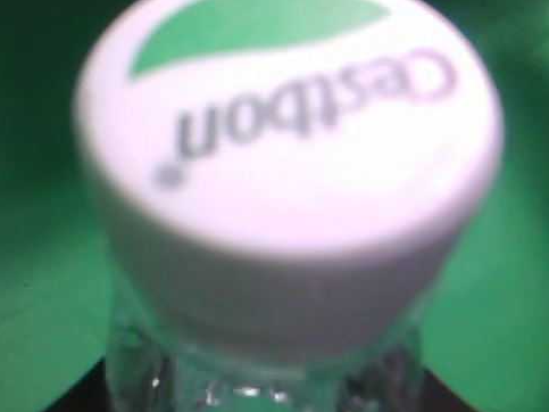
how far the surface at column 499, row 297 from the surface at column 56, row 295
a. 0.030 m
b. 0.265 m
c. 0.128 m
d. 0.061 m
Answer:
b
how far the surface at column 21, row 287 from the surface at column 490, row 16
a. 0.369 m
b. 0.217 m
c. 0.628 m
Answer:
a
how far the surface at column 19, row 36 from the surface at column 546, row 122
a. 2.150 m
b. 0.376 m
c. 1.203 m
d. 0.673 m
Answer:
b
